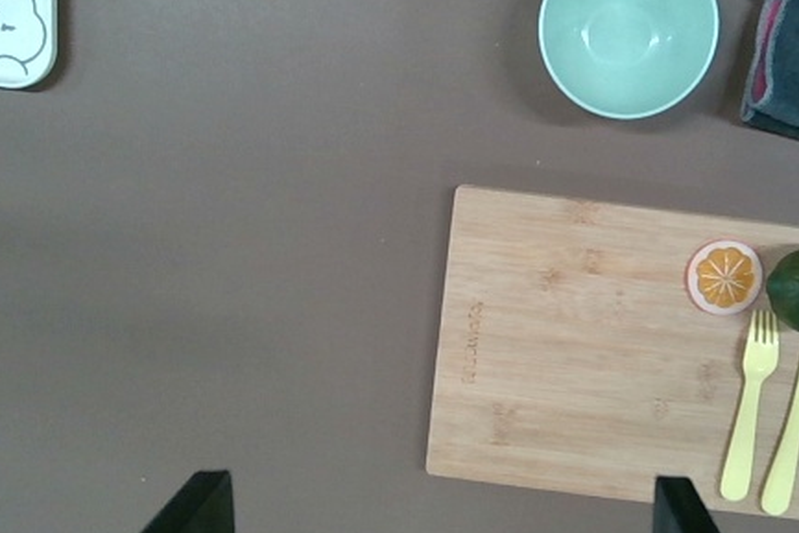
tool-frame move to the green bowl seen at <630, 8> ... right by 10.9 centimeters, up by 17.9 centimeters and forward by 36.8 centimeters
TCP to the orange slice along tool axis ... 37.4 centimeters
